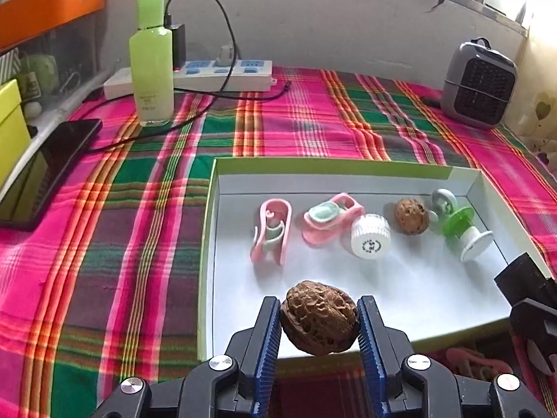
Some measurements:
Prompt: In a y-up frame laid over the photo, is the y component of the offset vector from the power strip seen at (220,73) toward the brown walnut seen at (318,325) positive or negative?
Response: negative

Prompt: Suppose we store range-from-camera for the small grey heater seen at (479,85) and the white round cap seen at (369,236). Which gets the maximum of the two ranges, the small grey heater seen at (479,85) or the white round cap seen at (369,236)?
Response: the small grey heater

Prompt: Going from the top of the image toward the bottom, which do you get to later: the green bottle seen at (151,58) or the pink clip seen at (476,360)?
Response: the pink clip

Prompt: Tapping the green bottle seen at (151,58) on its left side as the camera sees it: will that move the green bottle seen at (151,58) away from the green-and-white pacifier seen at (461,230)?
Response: no

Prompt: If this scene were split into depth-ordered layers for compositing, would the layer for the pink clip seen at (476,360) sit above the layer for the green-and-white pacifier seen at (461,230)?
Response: yes

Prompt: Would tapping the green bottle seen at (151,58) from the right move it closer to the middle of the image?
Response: no

